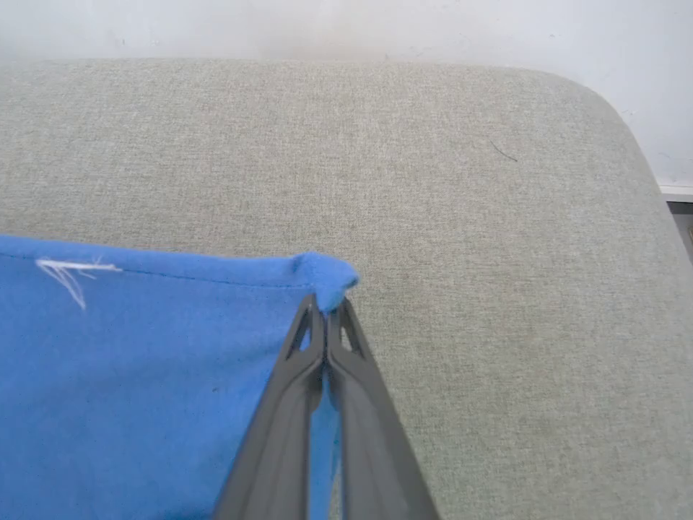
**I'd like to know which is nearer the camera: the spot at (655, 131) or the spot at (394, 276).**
spot at (394, 276)

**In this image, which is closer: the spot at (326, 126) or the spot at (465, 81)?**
spot at (326, 126)

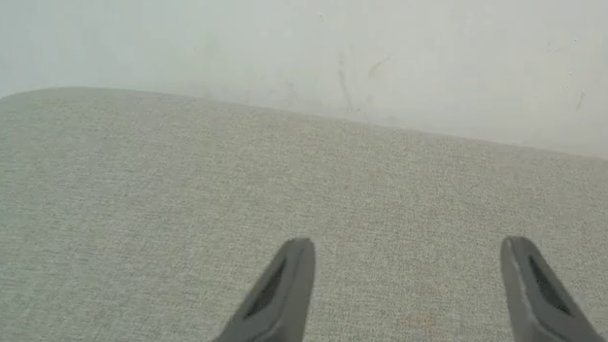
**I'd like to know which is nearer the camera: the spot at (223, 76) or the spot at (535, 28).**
spot at (535, 28)

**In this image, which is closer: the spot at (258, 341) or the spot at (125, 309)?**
spot at (258, 341)

